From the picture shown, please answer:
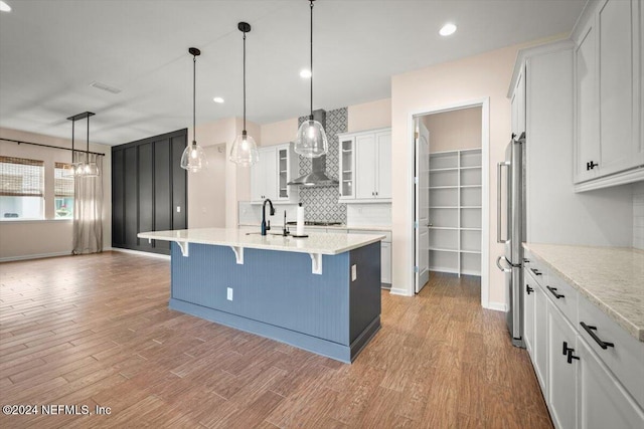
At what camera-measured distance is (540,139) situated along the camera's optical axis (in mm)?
2254

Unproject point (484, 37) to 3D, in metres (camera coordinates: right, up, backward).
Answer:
(1.77, 1.93, -3.11)

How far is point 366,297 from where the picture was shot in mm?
2631

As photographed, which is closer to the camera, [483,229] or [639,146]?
[639,146]

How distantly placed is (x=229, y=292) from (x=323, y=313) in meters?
1.14

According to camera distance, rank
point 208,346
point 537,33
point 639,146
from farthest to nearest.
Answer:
1. point 537,33
2. point 208,346
3. point 639,146

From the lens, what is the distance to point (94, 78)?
412cm

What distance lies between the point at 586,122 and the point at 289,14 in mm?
2629

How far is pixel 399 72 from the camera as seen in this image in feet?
12.8

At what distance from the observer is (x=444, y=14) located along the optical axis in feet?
9.02

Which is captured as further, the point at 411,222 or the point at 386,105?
the point at 386,105

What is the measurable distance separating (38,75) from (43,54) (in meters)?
0.81

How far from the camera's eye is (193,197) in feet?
21.5

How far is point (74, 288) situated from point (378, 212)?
16.0ft

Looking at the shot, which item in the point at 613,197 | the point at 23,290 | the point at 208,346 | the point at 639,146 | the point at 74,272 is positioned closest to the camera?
the point at 639,146

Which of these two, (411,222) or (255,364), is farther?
(411,222)

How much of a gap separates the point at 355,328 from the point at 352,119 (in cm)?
390

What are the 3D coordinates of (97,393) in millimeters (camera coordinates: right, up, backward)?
(-1472, -1172, -1872)

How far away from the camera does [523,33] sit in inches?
120

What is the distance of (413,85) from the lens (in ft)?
12.7

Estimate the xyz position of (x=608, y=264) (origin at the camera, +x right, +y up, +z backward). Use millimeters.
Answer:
(1468, -258, -1467)

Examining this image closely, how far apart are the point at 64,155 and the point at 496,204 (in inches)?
376

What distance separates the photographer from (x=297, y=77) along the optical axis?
4.11 metres
